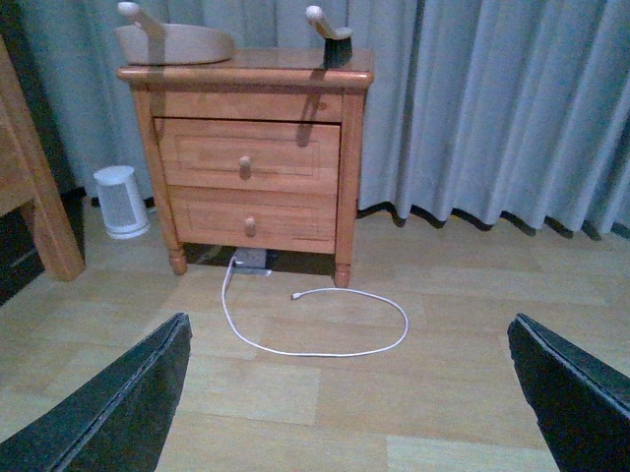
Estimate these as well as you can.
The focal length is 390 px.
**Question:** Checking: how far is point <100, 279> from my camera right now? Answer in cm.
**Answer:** Maybe 103.2 cm.

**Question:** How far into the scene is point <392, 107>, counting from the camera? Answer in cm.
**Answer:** Looks like 100.1 cm.

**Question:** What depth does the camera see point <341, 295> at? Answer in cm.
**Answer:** It's 96.8 cm away.

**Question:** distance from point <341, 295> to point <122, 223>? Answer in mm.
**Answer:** Around 665 mm, point to point.

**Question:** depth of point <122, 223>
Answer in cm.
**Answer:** It's about 112.5 cm away.

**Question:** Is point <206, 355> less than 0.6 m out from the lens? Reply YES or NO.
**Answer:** NO

